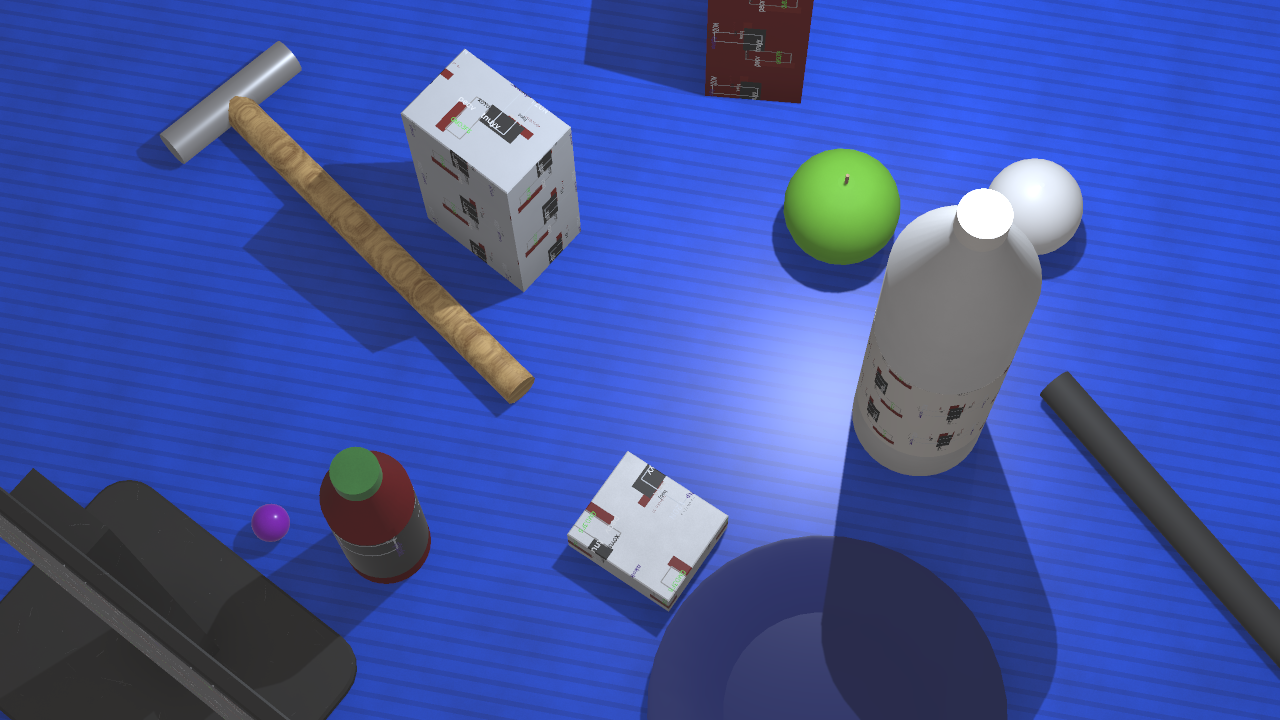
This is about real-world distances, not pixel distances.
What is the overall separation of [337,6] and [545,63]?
16.4 cm

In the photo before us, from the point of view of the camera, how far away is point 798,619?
1275 mm

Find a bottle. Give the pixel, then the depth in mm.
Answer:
(944, 333), 1096 mm

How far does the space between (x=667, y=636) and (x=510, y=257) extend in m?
0.277

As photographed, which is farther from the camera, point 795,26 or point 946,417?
point 795,26

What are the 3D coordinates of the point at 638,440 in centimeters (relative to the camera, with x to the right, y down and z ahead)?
(-0.1, 5.5, 132.7)

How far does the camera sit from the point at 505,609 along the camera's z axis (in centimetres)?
128.4

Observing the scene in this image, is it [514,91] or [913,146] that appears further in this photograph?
[913,146]

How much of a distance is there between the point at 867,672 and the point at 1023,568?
0.418 ft

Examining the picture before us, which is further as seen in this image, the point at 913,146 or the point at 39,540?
the point at 913,146

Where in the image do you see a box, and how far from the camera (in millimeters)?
(494, 169), 1232 millimeters

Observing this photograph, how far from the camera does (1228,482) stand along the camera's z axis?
1.310 m

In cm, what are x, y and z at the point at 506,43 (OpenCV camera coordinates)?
(-9.9, -23.4, 144.3)

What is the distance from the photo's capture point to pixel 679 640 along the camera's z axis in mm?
1261

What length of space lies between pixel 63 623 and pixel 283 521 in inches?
6.15

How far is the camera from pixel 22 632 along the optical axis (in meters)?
1.273

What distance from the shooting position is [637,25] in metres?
1.447

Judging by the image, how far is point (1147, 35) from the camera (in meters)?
1.438

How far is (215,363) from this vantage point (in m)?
1.352
